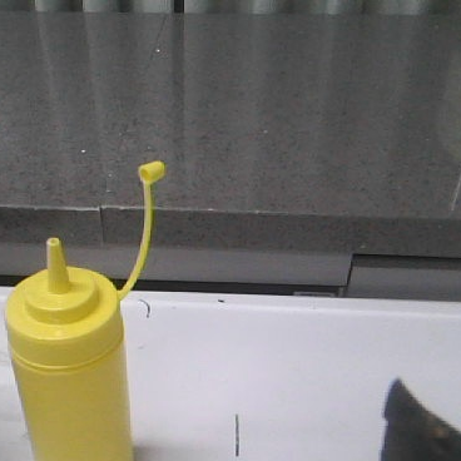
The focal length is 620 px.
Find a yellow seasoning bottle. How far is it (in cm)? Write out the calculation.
Position in the image: (63, 310)
Edge pixels: (8, 332), (122, 343)
Apparent size = sqrt((122 - 8)**2 + (343 - 332)**2) = 115 px
Actual size ~ 6.0 cm
Distance from the camera = focal length * actual size / apparent size = 620 * 6.0 / 115 = 32.3 cm
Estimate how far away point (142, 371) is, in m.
0.506
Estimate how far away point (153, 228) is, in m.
0.538
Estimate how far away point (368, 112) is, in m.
0.680
